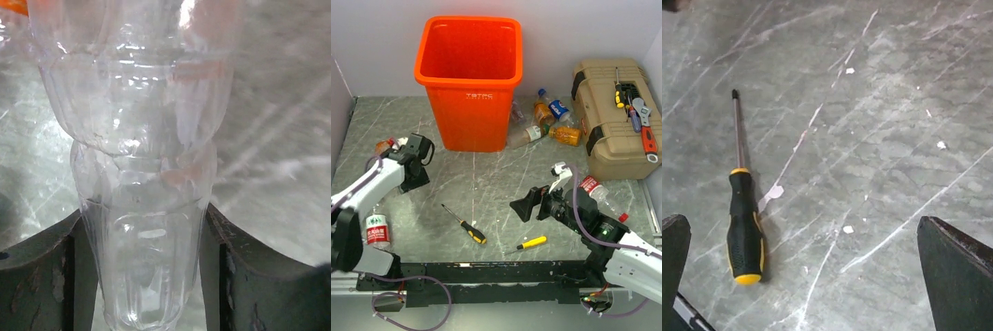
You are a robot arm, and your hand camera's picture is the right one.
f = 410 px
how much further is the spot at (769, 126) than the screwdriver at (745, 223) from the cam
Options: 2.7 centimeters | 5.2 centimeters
5.2 centimeters
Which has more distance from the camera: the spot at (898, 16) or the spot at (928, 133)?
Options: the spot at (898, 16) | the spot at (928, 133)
the spot at (898, 16)
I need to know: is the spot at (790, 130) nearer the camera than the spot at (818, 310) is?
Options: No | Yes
No
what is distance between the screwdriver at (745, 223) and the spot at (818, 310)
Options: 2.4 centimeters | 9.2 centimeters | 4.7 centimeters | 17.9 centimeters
9.2 centimeters
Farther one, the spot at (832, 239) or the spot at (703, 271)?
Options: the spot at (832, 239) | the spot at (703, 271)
the spot at (703, 271)
